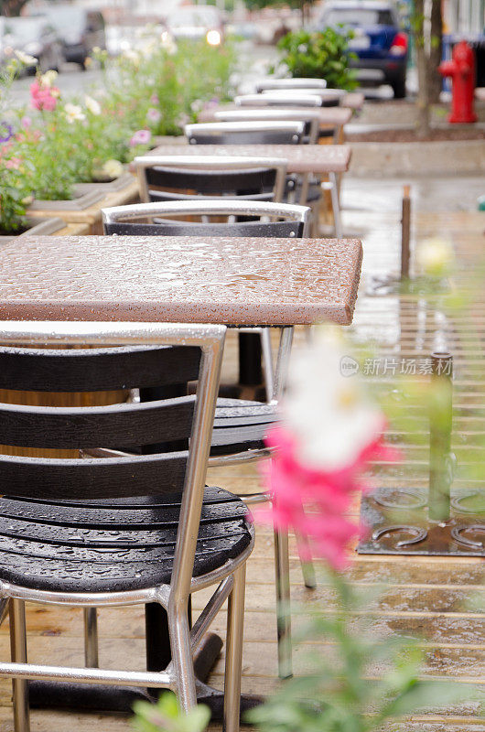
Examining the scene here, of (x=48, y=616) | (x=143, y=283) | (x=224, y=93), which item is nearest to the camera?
(x=143, y=283)

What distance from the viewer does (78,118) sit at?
4.60 m

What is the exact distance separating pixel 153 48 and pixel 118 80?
0.34 metres

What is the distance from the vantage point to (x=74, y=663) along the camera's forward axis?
2.25 m

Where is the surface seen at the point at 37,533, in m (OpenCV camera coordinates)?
(-0.31, 0.25, 1.58)

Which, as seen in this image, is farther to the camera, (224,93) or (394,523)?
(224,93)

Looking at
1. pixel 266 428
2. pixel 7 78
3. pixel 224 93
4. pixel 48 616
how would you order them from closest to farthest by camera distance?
pixel 266 428, pixel 48 616, pixel 7 78, pixel 224 93

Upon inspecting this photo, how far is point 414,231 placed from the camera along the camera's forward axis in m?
7.22

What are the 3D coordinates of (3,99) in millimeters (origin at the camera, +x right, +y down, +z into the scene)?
(-750, -836, 3311)

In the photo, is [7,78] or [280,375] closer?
[280,375]

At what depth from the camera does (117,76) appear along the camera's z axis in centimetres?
709

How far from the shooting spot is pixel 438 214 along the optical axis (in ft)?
25.8

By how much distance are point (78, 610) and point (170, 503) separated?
940 mm

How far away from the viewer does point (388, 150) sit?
10.2m

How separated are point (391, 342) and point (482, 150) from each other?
20.0 feet

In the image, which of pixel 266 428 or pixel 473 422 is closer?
pixel 266 428

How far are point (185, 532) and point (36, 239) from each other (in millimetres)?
1043

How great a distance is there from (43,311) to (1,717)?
0.88m

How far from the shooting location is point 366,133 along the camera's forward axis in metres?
11.4

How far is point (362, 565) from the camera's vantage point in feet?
8.76

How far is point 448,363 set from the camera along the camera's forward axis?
2.69m

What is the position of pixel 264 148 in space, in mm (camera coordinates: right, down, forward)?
(80, -810, 3938)

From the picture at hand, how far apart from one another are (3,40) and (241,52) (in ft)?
40.6
